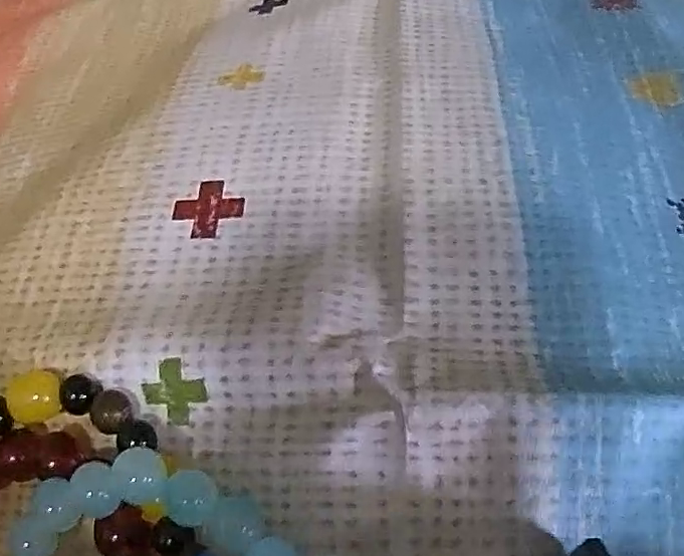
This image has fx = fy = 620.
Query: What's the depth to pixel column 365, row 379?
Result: 13.7 cm.
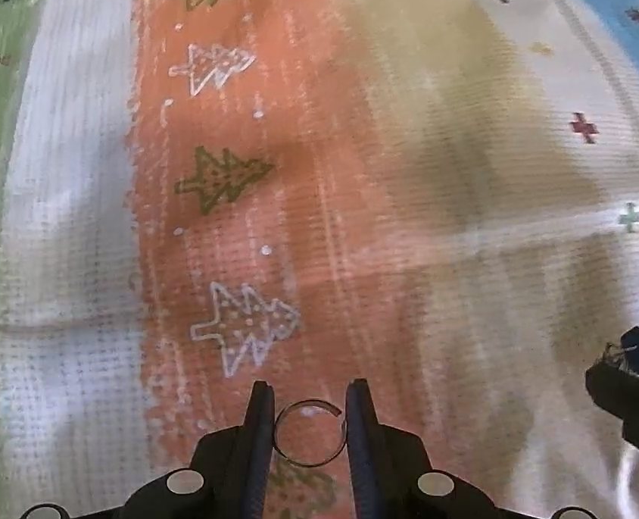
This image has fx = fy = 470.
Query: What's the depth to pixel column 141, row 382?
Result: 16.3 cm.
